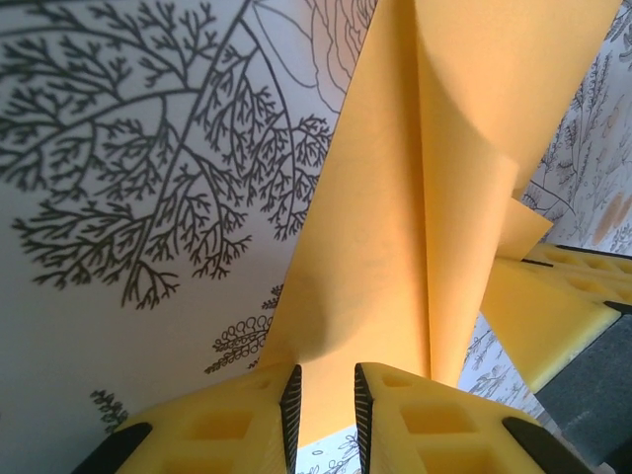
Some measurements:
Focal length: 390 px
**point 37,346 vs point 193,376, which is further away**
point 193,376

**Depth-wise, how much farther is point 288,238 than point 98,246?**
2.2 centimeters

**How far from the camera would you say point 232,194 is?**
6.2 centimeters

**Let me know the depth of point 190,402.**
7.0 centimeters

